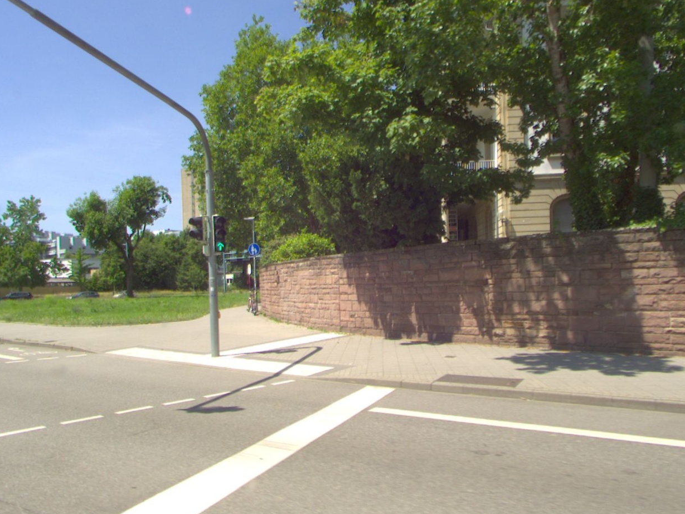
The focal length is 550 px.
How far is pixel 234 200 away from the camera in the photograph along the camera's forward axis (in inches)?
1399

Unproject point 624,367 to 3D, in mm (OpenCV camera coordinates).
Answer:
(4853, 1821, 9418)

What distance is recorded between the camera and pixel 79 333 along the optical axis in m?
18.3

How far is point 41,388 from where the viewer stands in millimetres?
8608

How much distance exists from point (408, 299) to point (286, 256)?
7784 mm

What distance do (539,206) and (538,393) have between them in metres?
21.7

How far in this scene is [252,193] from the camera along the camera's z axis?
36.7 metres

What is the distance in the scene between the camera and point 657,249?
10.3 m

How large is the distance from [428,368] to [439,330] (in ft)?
12.6

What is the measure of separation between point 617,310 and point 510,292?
2.20 m

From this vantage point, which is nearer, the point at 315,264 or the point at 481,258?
the point at 481,258

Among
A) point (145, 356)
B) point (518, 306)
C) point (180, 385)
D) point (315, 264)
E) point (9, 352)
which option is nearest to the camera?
point (180, 385)

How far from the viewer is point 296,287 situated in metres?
19.6

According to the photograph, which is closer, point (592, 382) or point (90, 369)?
point (592, 382)

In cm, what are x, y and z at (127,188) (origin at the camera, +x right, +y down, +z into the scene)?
(-1918, -580, 4877)

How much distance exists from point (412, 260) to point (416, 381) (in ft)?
19.1

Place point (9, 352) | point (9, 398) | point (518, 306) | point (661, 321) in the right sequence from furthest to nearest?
point (9, 352), point (518, 306), point (661, 321), point (9, 398)

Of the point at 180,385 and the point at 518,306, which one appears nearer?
the point at 180,385

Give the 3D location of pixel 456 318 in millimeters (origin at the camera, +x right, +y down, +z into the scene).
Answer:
(2735, 1431, 13153)

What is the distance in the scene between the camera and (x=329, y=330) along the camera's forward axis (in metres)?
17.2

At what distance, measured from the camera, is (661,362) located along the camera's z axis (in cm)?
979

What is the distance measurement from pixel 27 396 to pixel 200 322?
13.6 m

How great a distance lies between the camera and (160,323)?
2147cm
